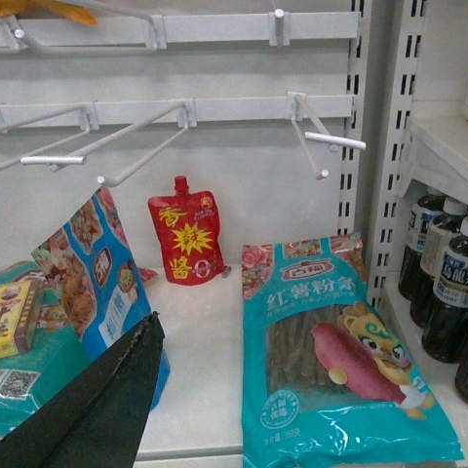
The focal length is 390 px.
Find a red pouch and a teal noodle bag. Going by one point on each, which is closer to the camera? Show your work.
Red pouch: pixel (186, 221), depth ≈ 59.1 cm
Teal noodle bag: pixel (336, 394), depth ≈ 39.2 cm
Depths: 39.2 < 59.1
Closer: teal noodle bag
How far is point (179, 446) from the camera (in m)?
0.389
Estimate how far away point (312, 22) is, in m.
0.486
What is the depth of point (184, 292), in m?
0.620
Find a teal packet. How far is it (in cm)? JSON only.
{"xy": [7, 389], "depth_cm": 38.6}
